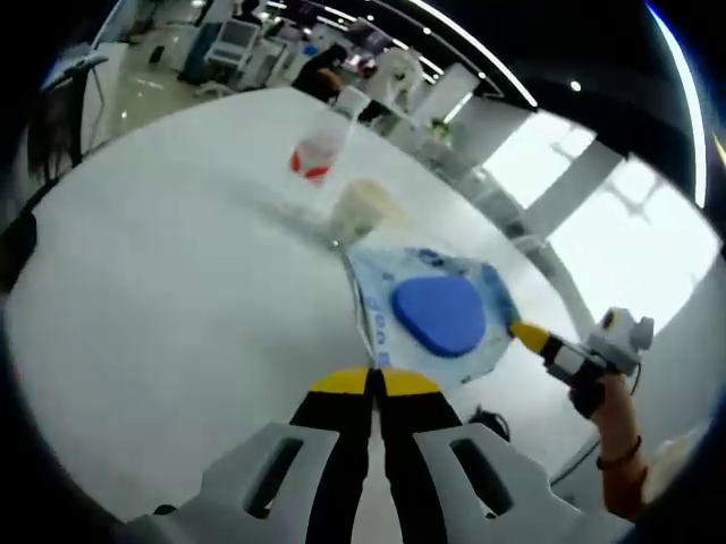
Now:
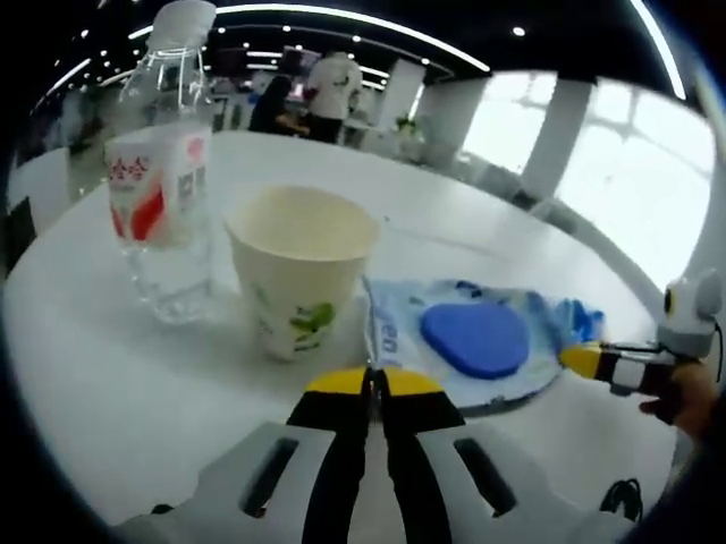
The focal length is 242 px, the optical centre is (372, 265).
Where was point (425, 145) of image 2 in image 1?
[449, 150]
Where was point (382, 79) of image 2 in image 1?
[435, 74]
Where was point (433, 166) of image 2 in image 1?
[446, 171]
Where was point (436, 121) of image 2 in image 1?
[468, 132]
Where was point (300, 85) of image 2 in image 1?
[358, 56]
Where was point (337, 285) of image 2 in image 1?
[375, 219]
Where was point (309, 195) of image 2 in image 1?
[371, 184]
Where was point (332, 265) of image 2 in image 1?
[378, 212]
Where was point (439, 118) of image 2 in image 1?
[473, 130]
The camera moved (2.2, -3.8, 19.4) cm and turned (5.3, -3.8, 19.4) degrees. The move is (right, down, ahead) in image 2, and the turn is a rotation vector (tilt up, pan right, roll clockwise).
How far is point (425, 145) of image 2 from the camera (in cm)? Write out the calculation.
Same point in image 1: (449, 150)
Lens distortion: too large to triangulate
Depth by eye ~ 257.3 cm
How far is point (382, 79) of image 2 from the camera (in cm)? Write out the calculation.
Same point in image 1: (435, 74)
Lens distortion: too large to triangulate
Depth by eye ~ 420.5 cm
